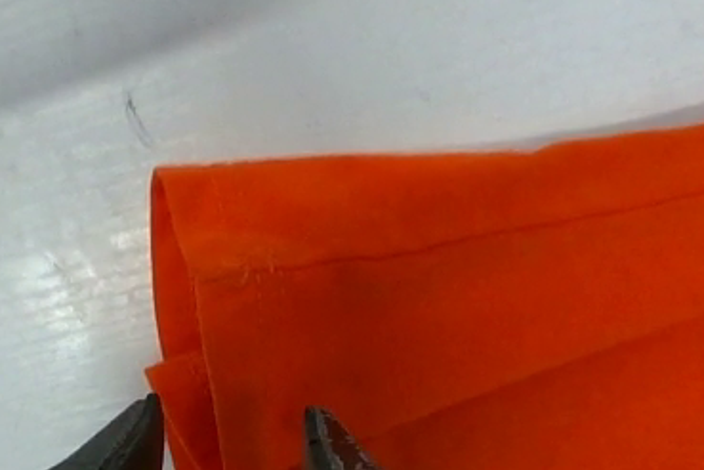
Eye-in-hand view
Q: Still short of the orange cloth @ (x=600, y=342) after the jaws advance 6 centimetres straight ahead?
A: No.
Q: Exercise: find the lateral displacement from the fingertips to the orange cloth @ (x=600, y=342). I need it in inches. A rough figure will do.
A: Right by 3 inches.
